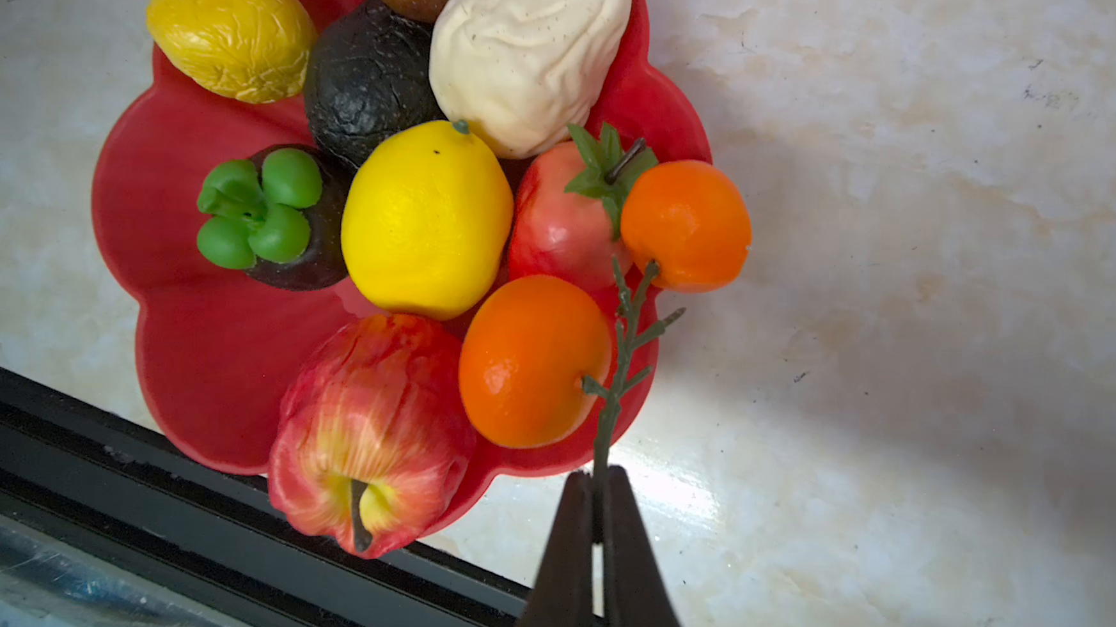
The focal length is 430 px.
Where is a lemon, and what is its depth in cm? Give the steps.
Pixel: (428, 205)
Endpoints: (409, 312), (445, 121)
Apparent size = sqrt((445 - 409)**2 + (312 - 121)**2) = 194 px
Actual size ~ 7.2 cm
Depth = focal length * actual size / apparent size = 430 * 7.2 / 194 = 16.0 cm
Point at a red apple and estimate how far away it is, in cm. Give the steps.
Pixel: (377, 439)
Endpoints: (286, 392), (466, 467)
Apparent size = sqrt((466 - 286)**2 + (467 - 392)**2) = 195 px
Actual size ~ 6.3 cm
Depth = focal length * actual size / apparent size = 430 * 6.3 / 195 = 13.9 cm
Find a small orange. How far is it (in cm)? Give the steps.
Pixel: (547, 402)
Endpoints: (467, 332), (581, 387)
Apparent size = sqrt((581 - 467)**2 + (387 - 332)**2) = 127 px
Actual size ~ 3.6 cm
Depth = focal length * actual size / apparent size = 430 * 3.6 / 127 = 12.2 cm
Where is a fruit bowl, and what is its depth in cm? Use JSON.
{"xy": [227, 335], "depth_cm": 19.5}
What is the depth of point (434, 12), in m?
0.18
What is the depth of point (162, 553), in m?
0.22
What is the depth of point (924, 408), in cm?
20.7
